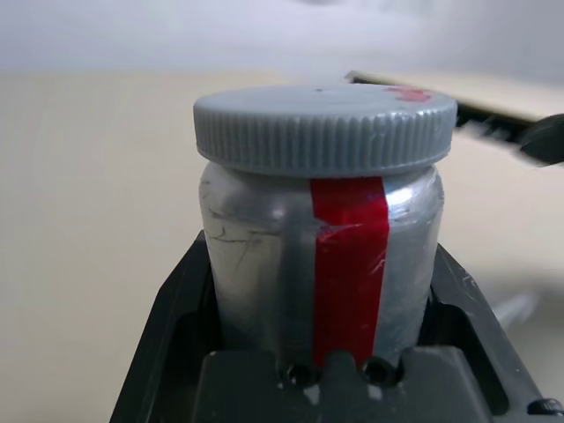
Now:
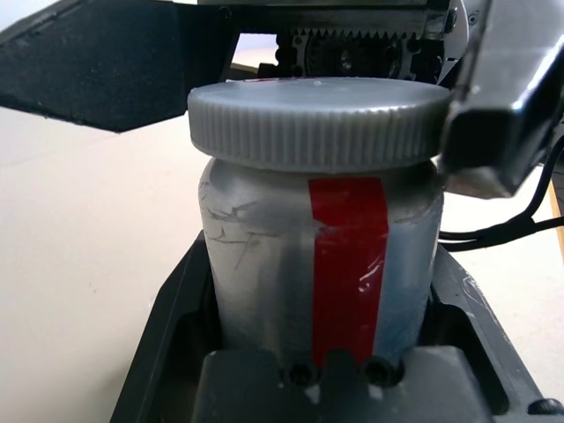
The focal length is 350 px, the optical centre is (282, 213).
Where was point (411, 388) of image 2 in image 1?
on the gripper
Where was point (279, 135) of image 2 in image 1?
moved
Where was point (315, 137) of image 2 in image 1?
moved
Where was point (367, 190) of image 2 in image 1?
moved
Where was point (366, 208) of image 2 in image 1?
moved
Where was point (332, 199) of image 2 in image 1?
moved
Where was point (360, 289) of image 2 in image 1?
moved
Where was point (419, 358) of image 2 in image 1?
on the gripper
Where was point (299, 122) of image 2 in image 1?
moved
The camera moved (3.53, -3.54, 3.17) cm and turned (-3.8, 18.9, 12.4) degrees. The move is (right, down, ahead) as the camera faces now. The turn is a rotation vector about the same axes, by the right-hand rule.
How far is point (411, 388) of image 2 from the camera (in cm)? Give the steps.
In image 1: it moves with the camera, so can't triangulate
Depth ≈ 5.8 cm
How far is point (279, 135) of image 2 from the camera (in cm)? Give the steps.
In image 1: it moved, so can't triangulate
Depth ≈ 6.4 cm
